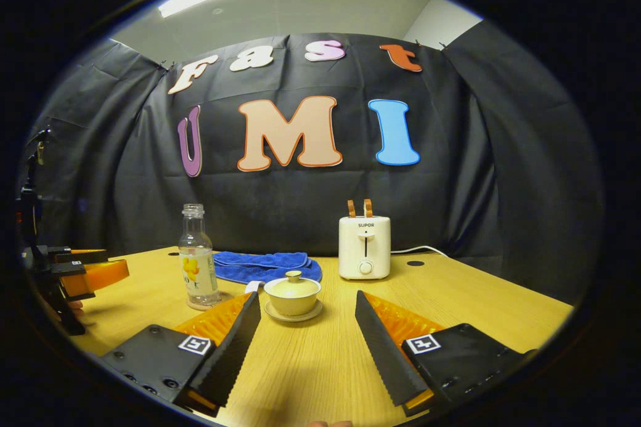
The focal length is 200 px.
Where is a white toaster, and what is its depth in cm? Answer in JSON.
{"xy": [365, 248], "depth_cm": 44.6}
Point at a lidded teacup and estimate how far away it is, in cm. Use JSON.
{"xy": [293, 293], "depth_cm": 26.6}
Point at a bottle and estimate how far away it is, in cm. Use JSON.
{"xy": [198, 260], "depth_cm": 27.9}
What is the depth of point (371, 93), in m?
0.646
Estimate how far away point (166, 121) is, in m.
0.684
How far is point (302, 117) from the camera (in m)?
0.659
